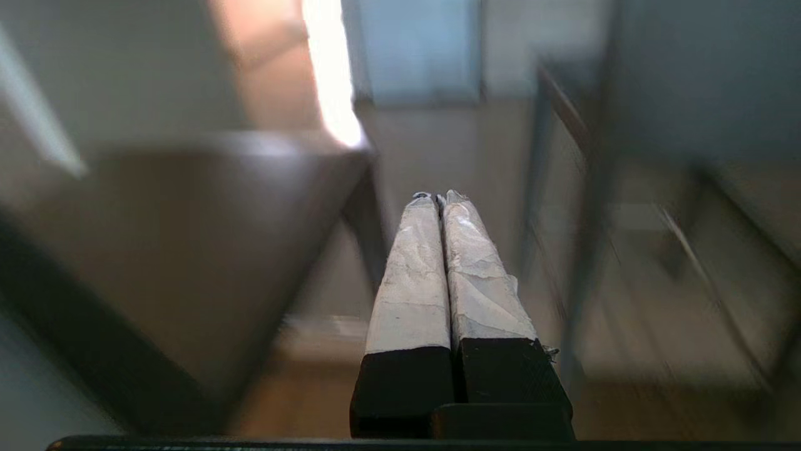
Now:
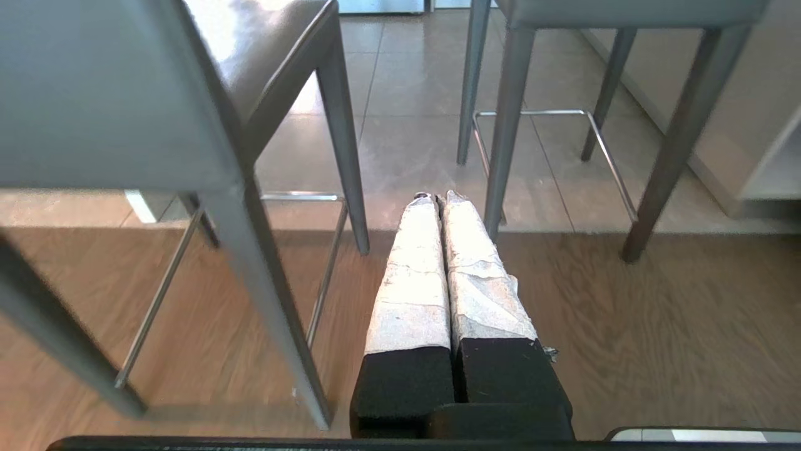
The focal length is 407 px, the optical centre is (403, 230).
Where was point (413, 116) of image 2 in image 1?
hidden
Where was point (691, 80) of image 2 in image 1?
out of view
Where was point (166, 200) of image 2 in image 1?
hidden
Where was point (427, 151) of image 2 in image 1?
hidden
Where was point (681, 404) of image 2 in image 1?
out of view
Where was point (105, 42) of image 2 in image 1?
out of view
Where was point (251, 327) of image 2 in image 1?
out of view
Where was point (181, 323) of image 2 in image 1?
out of view
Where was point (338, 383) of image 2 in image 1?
out of view
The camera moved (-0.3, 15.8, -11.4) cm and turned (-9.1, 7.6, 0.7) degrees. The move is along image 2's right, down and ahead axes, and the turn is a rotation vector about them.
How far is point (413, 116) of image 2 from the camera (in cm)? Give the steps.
Match in image 1: hidden, so can't triangulate
Depth ≈ 150.4 cm
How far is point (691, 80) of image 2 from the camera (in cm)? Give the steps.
Match in image 1: out of view, so can't triangulate
Depth ≈ 70.8 cm
